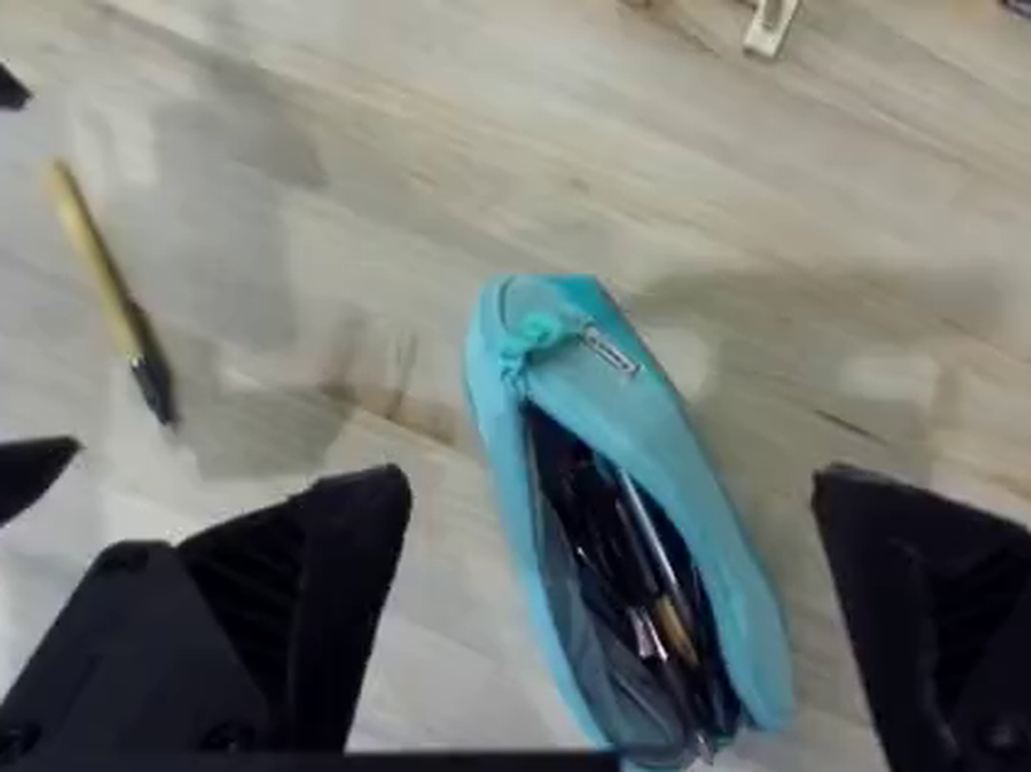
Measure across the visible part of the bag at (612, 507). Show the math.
True size ≈ 23.0 cm
Endpoints: (520, 276), (710, 753)
Apparent size = sqrt((710 - 520)^2 + (753 - 276)^2) = 513 px
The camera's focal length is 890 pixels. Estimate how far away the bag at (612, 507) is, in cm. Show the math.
Depth = focal length * true size / apparent size = 890 * 23.0 / 513 = 39.9 cm
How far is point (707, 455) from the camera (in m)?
0.445
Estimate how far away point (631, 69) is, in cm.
43.6
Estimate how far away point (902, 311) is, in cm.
43.3
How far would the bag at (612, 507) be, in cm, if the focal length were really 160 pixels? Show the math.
Depth = focal length * true size / apparent size = 160 * 23.0 / 513 = 7.2 cm
